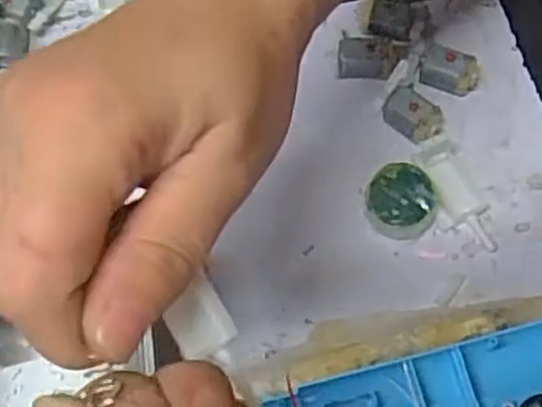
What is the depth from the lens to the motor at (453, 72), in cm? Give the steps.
Opposite edges: (420, 60), (478, 80)
True size parallel to the image plane ≈ 3.1 cm
Apparent size = √((478 - 420)² + (80 - 60)²) = 61 px
Focal length ≈ 750 px
Distance from the camera = focal length × true size / apparent size = 750 × 3.1 / 61 = 38.1 cm
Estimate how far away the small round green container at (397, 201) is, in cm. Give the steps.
Opposite edges: (401, 162), (401, 239)
True size parallel to the image plane ≈ 3.7 cm
Apparent size = 239 - 162 = 77 px
Distance from the camera = focal length × true size / apparent size = 750 × 3.7 / 77 = 36.0 cm
